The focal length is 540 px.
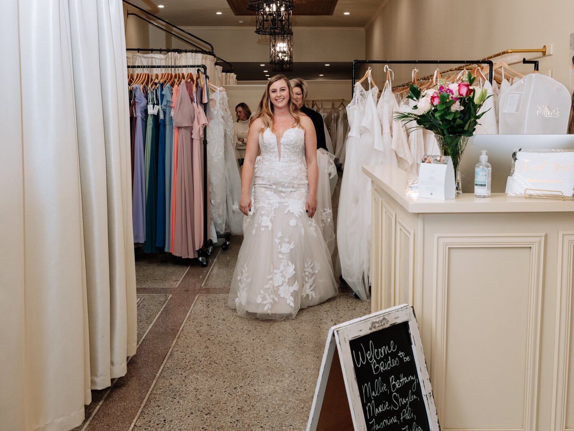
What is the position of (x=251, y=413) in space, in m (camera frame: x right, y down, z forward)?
(-0.15, 0.84, 2.32)

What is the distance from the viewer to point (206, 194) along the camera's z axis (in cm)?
493

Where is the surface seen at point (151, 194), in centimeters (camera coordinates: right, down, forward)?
(-120, -19, 480)

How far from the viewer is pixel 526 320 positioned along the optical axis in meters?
1.89

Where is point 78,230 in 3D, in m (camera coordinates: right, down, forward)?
(-0.81, 0.06, 2.12)

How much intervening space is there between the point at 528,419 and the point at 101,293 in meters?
1.74

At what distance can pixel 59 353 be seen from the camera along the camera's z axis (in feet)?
6.71

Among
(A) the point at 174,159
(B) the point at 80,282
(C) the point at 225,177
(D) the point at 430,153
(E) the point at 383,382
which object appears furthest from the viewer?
(C) the point at 225,177

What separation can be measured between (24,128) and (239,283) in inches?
78.4

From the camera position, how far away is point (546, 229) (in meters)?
1.84

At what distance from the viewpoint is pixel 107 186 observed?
2449 millimetres

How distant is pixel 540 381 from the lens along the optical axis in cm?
191

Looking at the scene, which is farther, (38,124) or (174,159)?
(174,159)

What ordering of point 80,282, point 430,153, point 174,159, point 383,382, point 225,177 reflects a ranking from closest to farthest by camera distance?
point 383,382 → point 80,282 → point 430,153 → point 174,159 → point 225,177

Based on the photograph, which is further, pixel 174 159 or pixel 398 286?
pixel 174 159

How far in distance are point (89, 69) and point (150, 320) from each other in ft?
5.73

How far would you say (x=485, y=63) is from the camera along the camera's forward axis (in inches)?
142

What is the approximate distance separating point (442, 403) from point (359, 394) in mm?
386

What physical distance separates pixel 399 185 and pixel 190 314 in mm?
1917

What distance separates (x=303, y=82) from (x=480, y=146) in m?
2.68

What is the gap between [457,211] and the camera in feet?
5.86

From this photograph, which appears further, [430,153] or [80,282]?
[430,153]

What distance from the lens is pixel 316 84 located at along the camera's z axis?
11.3 meters
